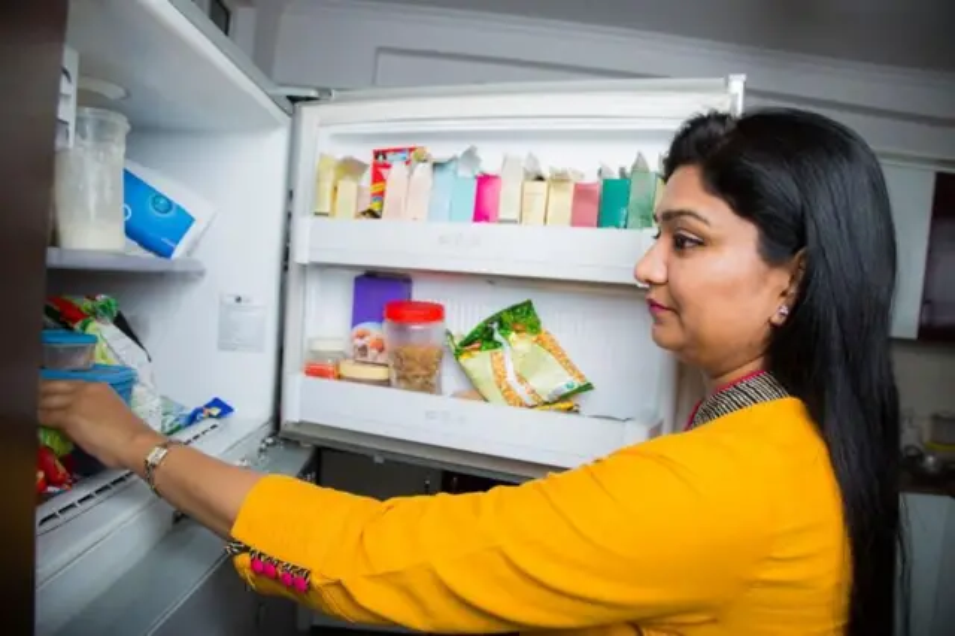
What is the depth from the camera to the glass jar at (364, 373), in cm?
113.0
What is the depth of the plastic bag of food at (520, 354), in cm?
106.8
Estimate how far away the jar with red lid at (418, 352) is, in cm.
111.7
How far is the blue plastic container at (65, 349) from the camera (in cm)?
79.3
